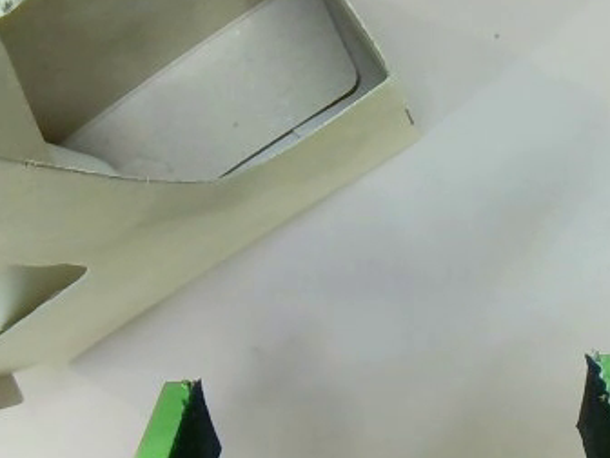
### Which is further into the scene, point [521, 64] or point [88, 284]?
point [521, 64]

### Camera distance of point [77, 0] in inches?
7.9

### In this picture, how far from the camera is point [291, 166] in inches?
7.5

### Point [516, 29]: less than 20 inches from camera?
Yes.

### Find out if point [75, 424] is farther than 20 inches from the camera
No.

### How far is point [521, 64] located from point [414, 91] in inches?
1.6

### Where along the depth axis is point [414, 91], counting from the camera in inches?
9.5

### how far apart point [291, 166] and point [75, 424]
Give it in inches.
6.4

